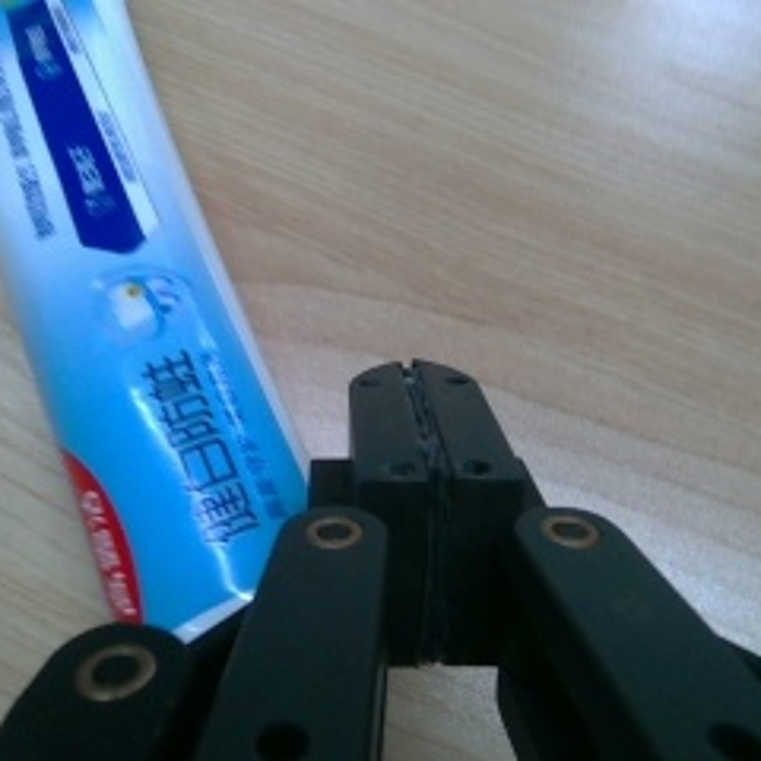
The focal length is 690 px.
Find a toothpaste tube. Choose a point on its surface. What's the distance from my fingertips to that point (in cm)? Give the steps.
Where the fingertips would meet: pixel (402, 420), depth ≈ 11.2 cm
Toothpaste tube: pixel (172, 432), depth ≈ 10.4 cm
Ahead = object depth - fingertip depth = 10.4 - 11.2 = -0.8 cm
Right of the fingertips ≈ -3.5 cm
Down from the fingertips ≈ 0.1 cm
Straight-line distance = √(ahead² + right² + down²) = √((-0.8)² + (-3.5)² + 0.1²) = 3.6 cm
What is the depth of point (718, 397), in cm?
14.2
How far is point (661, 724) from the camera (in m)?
0.047
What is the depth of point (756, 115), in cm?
17.3
